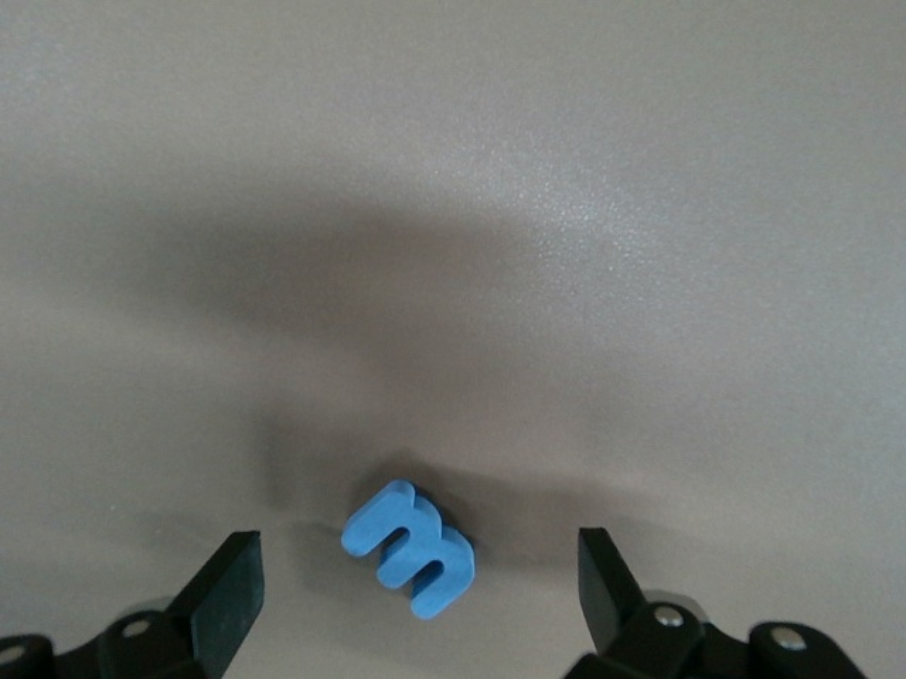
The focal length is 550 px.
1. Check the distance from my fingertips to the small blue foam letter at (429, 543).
1.4 cm
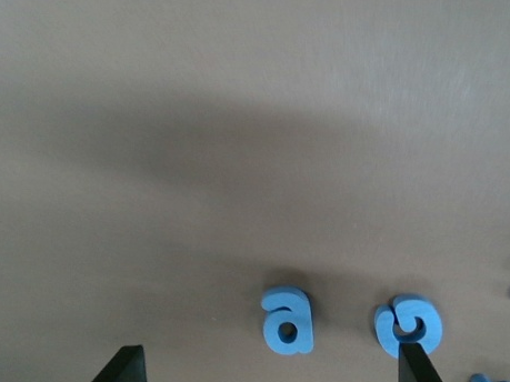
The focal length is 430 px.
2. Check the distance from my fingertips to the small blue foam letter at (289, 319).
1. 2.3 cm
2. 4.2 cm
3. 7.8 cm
2.
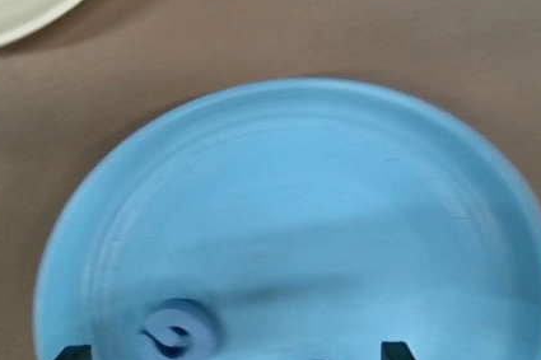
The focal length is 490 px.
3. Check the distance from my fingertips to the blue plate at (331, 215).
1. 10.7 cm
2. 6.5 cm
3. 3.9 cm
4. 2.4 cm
2.
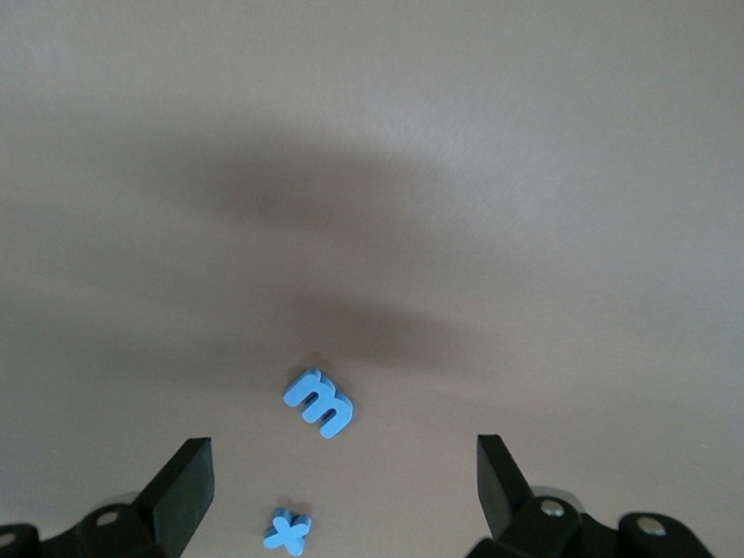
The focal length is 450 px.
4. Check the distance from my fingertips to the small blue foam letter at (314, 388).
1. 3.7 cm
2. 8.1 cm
2.
